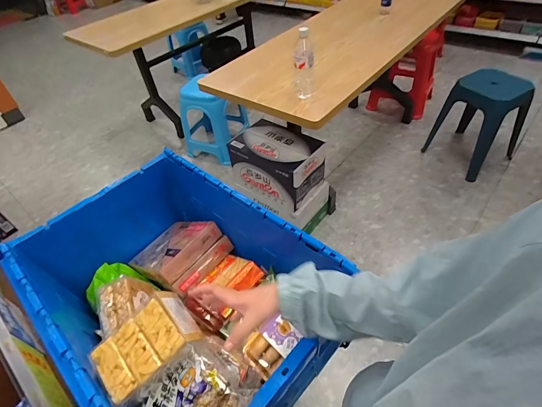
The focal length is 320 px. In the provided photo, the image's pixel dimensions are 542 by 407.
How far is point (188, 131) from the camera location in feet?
7.236

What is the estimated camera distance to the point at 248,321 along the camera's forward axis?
15.91 inches

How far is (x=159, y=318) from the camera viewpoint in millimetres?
460

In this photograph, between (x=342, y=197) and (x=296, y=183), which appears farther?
(x=342, y=197)

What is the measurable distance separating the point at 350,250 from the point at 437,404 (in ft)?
4.616

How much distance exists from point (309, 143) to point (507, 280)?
4.023 ft

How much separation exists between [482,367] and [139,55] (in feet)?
7.632

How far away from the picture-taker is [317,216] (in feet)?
5.665

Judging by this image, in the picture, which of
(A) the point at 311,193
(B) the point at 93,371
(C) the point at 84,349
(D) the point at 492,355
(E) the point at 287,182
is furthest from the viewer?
(A) the point at 311,193

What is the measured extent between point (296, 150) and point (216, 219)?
697 millimetres

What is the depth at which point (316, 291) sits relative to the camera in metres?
0.392

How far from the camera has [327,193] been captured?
1.731m

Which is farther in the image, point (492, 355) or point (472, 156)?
point (472, 156)

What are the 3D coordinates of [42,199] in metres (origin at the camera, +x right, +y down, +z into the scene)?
(-1.531, -0.025, 2.138)

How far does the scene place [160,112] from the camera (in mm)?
2623

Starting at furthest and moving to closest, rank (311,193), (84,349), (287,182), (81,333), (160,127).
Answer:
1. (160,127)
2. (311,193)
3. (287,182)
4. (81,333)
5. (84,349)

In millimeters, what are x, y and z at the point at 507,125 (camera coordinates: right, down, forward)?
(1695, -562, 2284)

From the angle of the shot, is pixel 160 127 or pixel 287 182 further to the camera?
pixel 160 127

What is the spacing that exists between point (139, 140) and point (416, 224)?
1994 mm

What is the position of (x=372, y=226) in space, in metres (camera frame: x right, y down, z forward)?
(0.562, 0.124, 1.753)

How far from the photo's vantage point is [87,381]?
443 millimetres

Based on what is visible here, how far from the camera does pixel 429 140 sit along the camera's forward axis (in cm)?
229.6

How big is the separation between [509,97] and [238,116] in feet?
5.544
